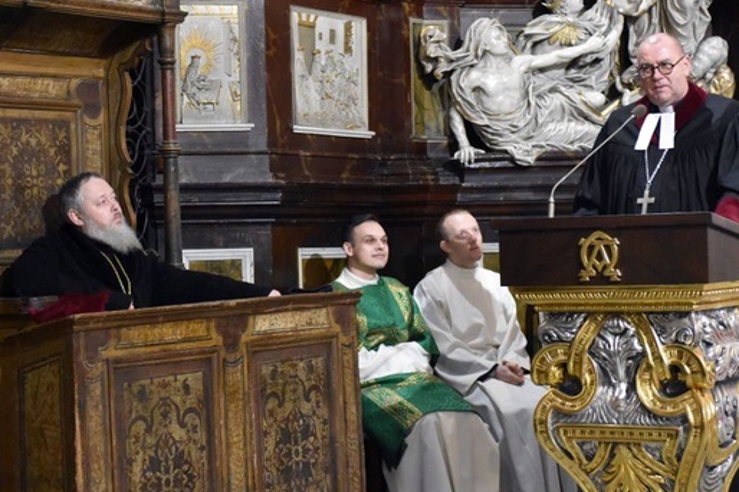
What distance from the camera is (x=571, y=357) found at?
27.6 ft

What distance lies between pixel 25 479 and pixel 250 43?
4816 millimetres

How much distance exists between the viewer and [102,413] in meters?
9.03

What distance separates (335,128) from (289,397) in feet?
14.9

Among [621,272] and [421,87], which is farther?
[421,87]

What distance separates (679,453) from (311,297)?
2.44 metres

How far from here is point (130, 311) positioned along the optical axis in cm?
920

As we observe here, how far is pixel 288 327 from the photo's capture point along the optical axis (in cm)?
1017

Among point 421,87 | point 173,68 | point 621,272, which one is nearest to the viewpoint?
point 621,272

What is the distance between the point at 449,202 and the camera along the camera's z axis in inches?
579

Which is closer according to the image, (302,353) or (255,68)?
(302,353)

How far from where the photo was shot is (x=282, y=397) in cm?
1008

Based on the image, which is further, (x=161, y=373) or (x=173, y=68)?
(x=173, y=68)

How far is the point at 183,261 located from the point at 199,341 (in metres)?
3.36

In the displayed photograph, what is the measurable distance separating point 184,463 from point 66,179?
10.4ft

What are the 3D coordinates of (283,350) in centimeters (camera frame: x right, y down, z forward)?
(-29, 36, 1011)

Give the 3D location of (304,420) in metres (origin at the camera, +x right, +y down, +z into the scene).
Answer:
(-0.23, 0.61, 10.21)

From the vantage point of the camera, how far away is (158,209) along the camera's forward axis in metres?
13.7

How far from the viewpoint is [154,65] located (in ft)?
44.5

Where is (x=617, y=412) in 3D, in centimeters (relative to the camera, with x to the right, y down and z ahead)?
(70, 47, 831)

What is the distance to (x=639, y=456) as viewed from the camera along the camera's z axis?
8237 millimetres

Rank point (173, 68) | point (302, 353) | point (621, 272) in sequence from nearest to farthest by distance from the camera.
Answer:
point (621, 272) → point (302, 353) → point (173, 68)

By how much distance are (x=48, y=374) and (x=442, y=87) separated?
6.13 metres
